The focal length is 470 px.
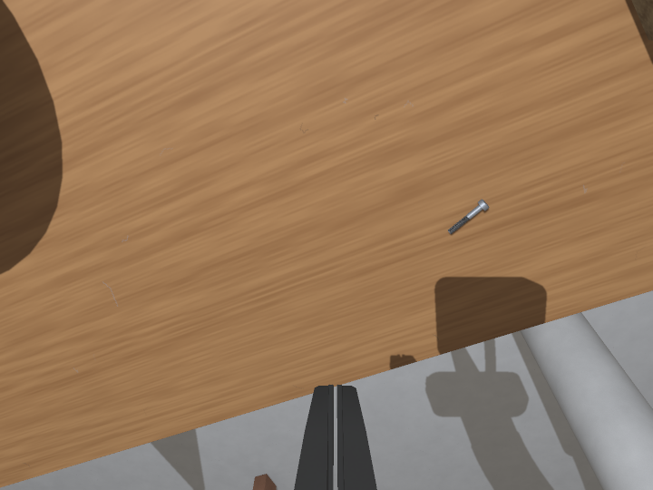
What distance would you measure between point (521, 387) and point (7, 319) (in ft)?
4.664

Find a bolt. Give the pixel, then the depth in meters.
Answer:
(469, 216), 0.232 meters

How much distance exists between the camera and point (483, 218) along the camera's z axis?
0.237m

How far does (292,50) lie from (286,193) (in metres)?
0.066

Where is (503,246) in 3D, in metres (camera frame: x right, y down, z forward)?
(0.093, 0.001, 0.244)

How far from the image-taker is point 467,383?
1.402 metres

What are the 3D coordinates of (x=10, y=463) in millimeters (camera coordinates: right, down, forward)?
(-231, 159, 341)

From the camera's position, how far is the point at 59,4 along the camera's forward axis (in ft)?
0.634

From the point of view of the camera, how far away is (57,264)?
256 mm

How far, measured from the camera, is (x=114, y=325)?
0.905 ft

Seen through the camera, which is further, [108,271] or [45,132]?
[108,271]

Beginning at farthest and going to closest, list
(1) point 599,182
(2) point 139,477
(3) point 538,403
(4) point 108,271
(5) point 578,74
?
(2) point 139,477 → (3) point 538,403 → (4) point 108,271 → (1) point 599,182 → (5) point 578,74

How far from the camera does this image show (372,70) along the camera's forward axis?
8.00 inches

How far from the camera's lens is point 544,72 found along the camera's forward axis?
0.663 feet

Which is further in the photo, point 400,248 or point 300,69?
point 400,248

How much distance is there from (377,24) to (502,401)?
146.3 cm

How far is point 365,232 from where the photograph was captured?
0.242m

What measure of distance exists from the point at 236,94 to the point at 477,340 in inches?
7.52
